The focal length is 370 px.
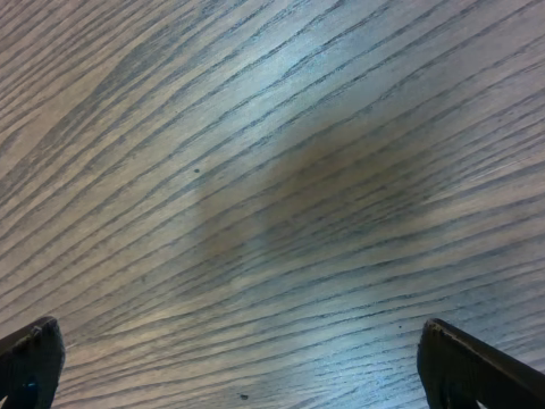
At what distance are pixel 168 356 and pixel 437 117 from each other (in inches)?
6.93

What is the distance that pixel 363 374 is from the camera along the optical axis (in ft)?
0.60

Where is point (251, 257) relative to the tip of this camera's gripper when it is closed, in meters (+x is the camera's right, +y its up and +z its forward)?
(-0.001, 0.009, 0.083)

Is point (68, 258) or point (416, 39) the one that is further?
point (68, 258)

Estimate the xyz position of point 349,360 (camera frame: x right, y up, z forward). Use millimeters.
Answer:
(37, -76, 183)

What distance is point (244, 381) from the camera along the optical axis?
19.4 cm

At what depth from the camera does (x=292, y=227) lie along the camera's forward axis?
172mm

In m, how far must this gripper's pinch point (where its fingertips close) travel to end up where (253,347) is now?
0.10

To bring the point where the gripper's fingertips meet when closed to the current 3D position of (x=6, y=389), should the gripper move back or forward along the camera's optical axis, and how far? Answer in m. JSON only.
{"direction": "back", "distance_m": 0.026}

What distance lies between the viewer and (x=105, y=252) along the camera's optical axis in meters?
0.19

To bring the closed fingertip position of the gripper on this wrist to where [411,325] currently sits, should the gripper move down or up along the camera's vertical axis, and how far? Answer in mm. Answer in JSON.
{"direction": "down", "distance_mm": 21}

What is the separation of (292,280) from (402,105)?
91mm

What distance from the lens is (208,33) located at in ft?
0.52

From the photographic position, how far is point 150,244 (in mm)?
184

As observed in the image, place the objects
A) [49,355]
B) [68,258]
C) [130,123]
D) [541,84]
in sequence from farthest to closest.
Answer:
[68,258]
[130,123]
[541,84]
[49,355]

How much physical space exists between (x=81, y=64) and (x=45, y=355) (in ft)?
0.46

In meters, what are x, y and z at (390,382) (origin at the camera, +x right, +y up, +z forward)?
(0.056, -0.086, 0.182)

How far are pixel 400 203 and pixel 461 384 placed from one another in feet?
0.30

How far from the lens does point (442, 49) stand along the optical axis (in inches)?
5.84

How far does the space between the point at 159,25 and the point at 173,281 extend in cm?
12.3

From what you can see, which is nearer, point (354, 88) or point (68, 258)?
point (354, 88)

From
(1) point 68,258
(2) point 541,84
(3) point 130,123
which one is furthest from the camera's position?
(1) point 68,258

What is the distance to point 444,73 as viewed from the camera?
0.492ft

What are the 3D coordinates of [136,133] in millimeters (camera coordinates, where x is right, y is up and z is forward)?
(-65, 34, 172)

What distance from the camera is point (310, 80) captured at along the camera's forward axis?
157 mm

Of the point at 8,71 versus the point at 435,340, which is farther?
the point at 8,71

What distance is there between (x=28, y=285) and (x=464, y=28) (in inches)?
9.79
